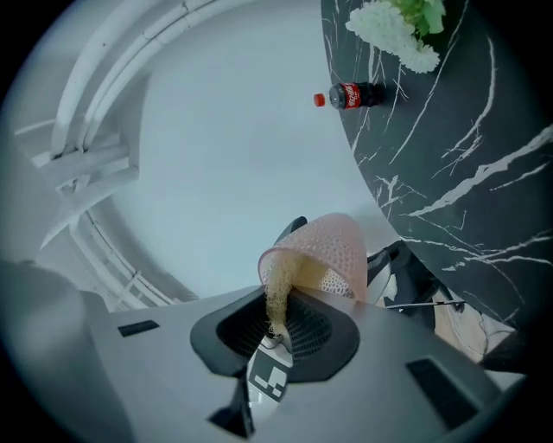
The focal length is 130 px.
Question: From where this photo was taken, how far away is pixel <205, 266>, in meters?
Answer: Maybe 1.132 meters.

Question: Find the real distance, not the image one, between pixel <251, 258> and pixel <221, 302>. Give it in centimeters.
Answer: Straight line: 103.8 centimeters.

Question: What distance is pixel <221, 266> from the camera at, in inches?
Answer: 44.1 inches or so.

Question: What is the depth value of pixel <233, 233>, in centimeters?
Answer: 92.0 centimeters.

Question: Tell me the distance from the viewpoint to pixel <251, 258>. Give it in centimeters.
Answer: Close to 105.7 centimeters.

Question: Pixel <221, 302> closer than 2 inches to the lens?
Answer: no

